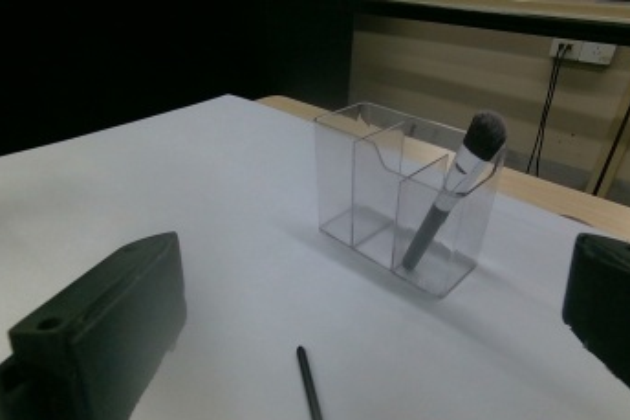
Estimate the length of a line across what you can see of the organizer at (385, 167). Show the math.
True size ≈ 13.1 cm
Edge pixels: (318, 173), (486, 224)
Apparent size = √((486 − 318)² + (224 − 173)²) = 176 px
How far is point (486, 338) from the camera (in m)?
0.25
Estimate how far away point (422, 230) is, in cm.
26.2
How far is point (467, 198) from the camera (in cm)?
23.9
